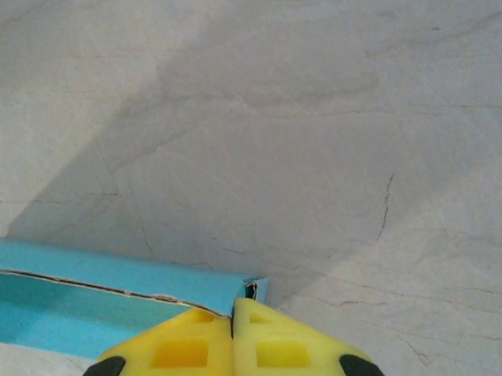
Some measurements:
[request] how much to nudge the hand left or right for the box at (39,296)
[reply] Left by 58 mm.
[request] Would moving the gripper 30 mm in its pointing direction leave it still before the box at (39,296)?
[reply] No.
